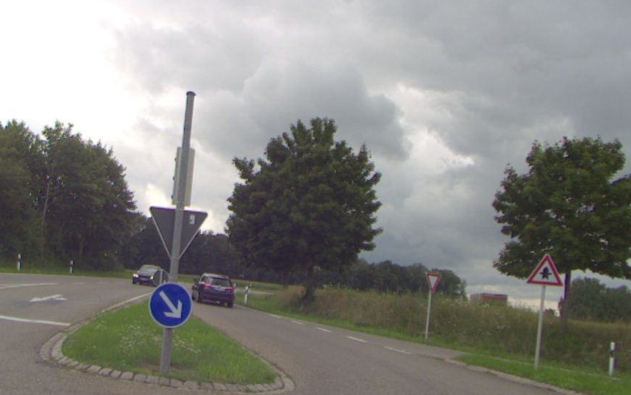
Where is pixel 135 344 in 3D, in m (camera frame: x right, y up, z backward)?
(-2.84, -2.23, -10.95)

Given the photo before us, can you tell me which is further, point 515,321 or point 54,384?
point 515,321

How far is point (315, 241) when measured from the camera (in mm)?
42746

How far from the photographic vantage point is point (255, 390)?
30.5 feet

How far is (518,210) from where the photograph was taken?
31417 mm

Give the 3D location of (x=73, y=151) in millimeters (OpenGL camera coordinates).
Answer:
(-20015, 3809, -57808)

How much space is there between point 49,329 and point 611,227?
77.3ft

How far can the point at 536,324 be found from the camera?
3241 cm

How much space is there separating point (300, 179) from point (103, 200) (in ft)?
87.3

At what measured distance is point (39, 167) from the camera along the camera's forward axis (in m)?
58.4

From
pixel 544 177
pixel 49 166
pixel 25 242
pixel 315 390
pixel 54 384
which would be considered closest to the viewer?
pixel 54 384

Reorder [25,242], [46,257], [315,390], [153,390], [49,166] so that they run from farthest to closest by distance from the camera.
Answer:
[49,166]
[46,257]
[25,242]
[315,390]
[153,390]

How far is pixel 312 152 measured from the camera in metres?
44.0

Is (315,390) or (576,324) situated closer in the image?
(315,390)

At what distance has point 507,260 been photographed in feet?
109

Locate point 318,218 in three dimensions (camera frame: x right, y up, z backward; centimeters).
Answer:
(5, -114, -4035)

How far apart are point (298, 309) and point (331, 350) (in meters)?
24.1

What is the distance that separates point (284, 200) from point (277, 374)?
30.6 metres

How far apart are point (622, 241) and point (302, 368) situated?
68.3 feet

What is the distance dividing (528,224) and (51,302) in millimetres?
20883

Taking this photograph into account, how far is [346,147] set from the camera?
44.9 m

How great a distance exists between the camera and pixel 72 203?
59.2 meters

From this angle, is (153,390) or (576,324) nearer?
(153,390)
